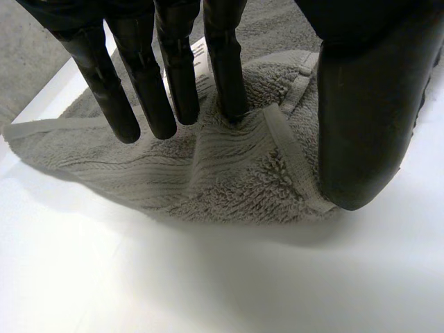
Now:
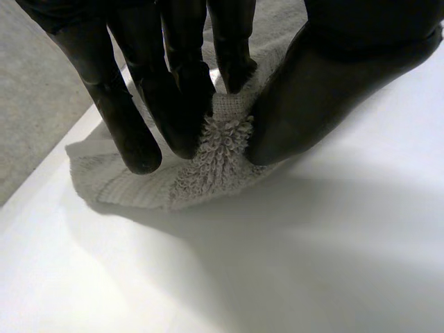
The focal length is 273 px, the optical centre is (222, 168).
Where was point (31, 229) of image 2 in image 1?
out of view
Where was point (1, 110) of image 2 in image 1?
out of view
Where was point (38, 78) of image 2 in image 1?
out of view
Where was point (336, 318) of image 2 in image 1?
out of view
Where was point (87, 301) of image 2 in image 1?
out of view
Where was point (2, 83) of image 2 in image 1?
out of view
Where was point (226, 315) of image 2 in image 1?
out of view
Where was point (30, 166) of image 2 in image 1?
out of view
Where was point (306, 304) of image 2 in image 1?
out of view
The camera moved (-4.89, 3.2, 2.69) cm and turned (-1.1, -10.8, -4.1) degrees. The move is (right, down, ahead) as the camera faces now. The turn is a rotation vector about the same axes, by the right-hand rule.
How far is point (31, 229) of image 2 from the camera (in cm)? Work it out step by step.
Match in image 1: out of view, so can't triangulate
Estimated depth ≈ 34.2 cm
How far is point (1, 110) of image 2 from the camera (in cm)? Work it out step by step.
Match in image 1: out of view, so can't triangulate
Estimated depth ≈ 50.0 cm
